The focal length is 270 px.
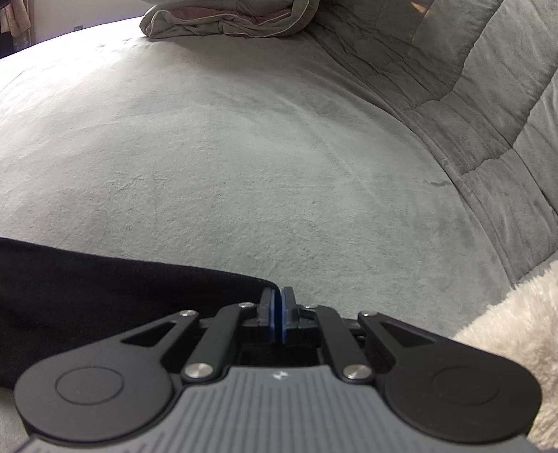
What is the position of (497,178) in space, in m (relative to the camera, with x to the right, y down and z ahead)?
(0.260, -0.058, 0.240)

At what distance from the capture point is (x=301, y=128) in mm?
311

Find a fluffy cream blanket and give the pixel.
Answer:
(524, 332)

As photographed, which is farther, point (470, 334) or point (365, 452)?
point (470, 334)

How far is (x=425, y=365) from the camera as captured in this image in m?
0.053

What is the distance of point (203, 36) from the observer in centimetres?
56.3

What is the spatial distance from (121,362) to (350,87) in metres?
0.469

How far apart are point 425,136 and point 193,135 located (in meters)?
0.296

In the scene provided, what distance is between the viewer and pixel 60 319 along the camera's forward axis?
126mm

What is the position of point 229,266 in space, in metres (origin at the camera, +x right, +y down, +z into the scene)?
(-0.036, 0.029, 0.192)

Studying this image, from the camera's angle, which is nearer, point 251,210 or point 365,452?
point 365,452

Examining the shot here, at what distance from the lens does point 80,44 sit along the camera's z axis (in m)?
0.554

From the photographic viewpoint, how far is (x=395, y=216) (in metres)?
0.241

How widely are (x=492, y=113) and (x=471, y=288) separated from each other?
0.246 m

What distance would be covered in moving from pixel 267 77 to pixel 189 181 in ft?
0.880

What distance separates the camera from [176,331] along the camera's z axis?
7.4 cm

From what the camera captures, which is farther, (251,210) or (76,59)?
(76,59)

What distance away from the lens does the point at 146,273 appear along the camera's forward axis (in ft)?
0.498
